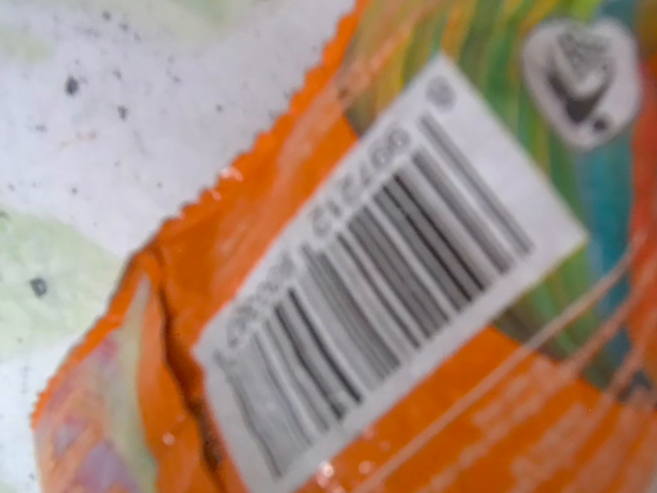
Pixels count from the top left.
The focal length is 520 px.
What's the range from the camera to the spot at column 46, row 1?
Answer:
Approximately 8.6 centimetres
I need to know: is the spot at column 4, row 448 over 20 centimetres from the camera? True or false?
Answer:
False
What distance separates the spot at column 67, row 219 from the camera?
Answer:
Approximately 9.5 centimetres
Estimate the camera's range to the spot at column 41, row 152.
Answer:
Approximately 9.2 centimetres
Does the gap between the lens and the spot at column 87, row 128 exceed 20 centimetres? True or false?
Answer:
False
